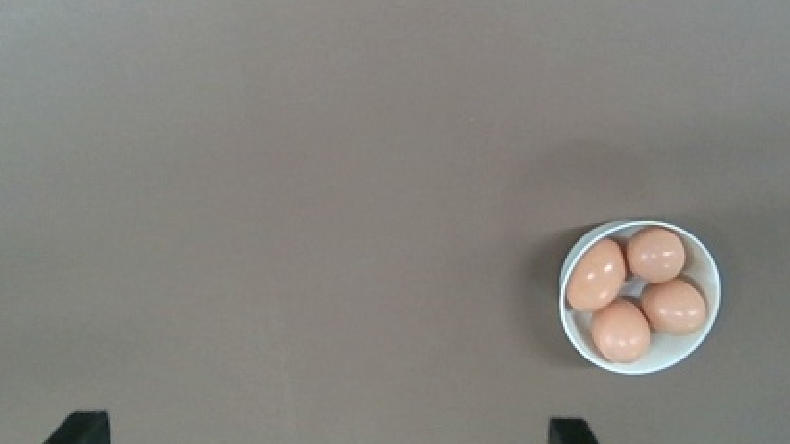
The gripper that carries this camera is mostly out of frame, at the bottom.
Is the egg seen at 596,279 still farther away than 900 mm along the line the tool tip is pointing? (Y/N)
N
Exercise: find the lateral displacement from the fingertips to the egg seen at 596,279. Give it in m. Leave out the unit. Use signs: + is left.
-0.168
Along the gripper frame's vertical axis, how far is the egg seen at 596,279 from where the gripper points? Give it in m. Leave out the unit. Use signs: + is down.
0.068
